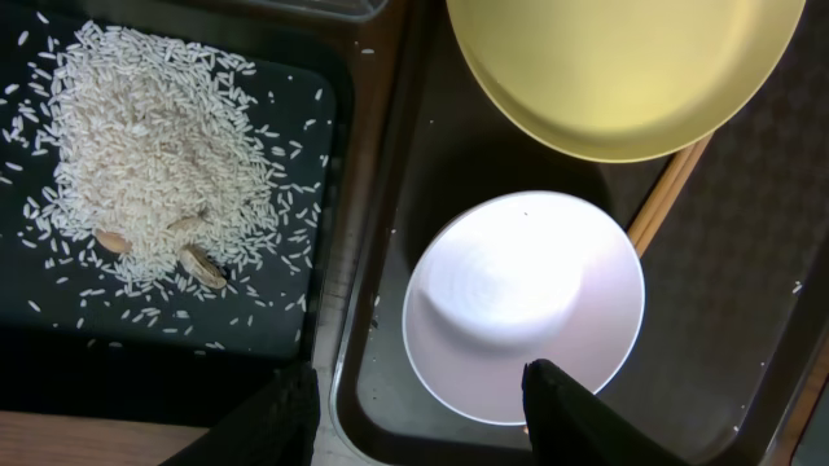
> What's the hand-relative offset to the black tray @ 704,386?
Go 0.192 m right, 0.142 m down and 0.135 m forward.
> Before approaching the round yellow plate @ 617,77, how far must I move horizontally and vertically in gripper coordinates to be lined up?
Aligning the claw with the round yellow plate @ 617,77 in the gripper's frame takes 0.108 m right and 0.049 m up.
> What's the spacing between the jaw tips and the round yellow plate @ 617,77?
That's about 0.206 m.
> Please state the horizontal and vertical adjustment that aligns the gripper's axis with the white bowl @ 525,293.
To line the gripper up with the white bowl @ 525,293 in its own frame, it should move 0.063 m right and 0.067 m down.
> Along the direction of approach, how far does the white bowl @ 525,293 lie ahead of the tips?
Estimated 0.134 m.
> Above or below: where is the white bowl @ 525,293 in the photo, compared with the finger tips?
The white bowl @ 525,293 appears above the finger tips in the photo.
